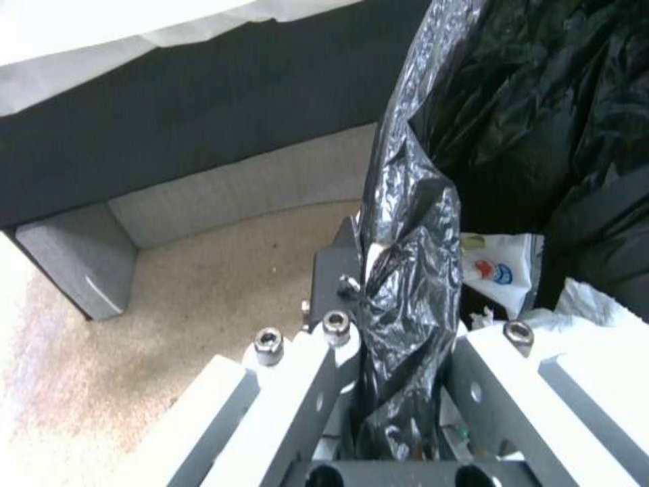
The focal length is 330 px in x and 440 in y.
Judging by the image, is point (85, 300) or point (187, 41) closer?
point (187, 41)

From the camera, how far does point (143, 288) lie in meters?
0.55

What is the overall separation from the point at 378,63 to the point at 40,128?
34.5cm

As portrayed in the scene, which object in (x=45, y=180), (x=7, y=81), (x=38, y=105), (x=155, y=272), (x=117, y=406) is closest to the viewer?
(x=7, y=81)

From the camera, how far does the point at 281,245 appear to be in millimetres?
559

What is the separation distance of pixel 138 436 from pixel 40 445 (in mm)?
144

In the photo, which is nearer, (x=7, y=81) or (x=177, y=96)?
(x=7, y=81)

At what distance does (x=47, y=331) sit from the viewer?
53.5cm

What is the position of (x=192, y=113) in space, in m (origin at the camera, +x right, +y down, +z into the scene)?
(-0.138, -0.104, 0.343)

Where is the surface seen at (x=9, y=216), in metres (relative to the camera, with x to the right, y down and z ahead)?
(-0.370, -0.024, 0.378)

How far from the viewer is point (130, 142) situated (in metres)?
0.35

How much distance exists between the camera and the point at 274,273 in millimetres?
528

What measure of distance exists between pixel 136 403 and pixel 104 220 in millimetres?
217

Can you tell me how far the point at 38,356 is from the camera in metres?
0.51

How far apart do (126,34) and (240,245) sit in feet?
1.13

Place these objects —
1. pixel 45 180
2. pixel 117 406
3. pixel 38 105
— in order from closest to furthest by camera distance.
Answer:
pixel 38 105, pixel 45 180, pixel 117 406

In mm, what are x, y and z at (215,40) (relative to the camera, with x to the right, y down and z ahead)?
(-98, -141, 297)

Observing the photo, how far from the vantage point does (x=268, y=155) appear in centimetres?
52.5

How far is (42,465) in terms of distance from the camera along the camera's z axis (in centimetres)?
42.0

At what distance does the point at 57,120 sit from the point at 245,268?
28.9 cm

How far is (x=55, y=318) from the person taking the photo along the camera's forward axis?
0.55 metres

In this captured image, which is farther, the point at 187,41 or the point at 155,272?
the point at 155,272

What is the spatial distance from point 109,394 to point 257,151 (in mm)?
342
